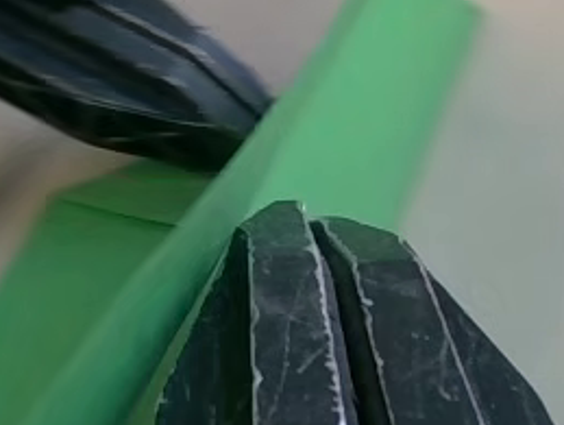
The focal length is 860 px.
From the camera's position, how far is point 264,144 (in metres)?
0.117

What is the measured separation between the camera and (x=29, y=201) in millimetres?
163

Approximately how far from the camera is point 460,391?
6.6 cm

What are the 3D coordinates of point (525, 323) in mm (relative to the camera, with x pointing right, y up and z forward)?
(32, -14, 114)

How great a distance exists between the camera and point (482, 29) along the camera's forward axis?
0.153 metres

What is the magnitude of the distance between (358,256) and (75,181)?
0.318ft

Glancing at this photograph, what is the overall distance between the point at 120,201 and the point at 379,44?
2.18 inches

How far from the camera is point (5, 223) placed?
161 mm

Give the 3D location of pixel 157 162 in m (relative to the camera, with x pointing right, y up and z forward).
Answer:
(-0.024, 0.010, 0.162)

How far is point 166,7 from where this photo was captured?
0.511 feet

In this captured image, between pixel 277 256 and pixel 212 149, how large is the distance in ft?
0.263

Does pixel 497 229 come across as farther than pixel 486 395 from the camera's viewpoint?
Yes

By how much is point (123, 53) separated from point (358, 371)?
98 mm

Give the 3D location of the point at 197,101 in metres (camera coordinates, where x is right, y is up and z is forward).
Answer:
(-0.015, 0.020, 0.149)

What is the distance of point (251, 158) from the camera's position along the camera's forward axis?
0.377 ft

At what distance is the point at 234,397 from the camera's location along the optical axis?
67 mm

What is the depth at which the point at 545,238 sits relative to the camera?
0.403 ft

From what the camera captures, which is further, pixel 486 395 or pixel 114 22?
pixel 114 22

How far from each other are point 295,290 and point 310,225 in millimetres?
13
